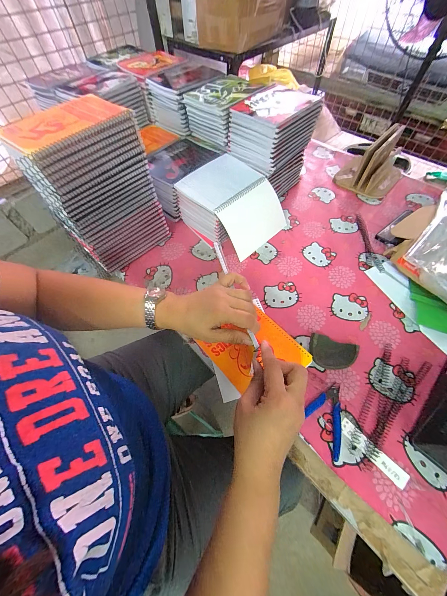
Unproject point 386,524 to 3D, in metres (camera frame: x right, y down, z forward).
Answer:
(0.240, 0.333, 0.335)

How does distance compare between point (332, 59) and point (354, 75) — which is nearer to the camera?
point (332, 59)

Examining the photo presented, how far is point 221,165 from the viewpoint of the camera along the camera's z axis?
630 millimetres

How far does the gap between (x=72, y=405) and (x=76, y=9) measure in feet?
5.200

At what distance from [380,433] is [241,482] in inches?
11.91

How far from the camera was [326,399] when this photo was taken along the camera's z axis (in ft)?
1.388

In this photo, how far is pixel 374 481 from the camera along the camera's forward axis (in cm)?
36.2

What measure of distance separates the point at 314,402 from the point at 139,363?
356mm

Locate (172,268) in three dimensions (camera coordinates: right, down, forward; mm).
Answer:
(-138, -80, 613)

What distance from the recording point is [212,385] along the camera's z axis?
1121mm

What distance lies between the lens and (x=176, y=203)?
0.653 m

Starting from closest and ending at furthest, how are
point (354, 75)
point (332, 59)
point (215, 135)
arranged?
point (215, 135) → point (332, 59) → point (354, 75)

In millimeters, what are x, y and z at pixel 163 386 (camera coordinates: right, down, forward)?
(-123, 180, 466)

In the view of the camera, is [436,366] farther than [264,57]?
No

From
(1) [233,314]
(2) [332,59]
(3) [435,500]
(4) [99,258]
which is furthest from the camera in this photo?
(2) [332,59]

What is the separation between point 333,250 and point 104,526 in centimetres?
65.6

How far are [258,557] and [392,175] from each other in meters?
0.983

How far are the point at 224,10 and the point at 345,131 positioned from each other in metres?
1.029

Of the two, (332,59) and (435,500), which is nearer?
(435,500)

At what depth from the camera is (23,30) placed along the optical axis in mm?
881

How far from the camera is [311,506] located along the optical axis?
2.789ft

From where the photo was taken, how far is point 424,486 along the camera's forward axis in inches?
13.96

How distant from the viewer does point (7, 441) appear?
17.4 centimetres
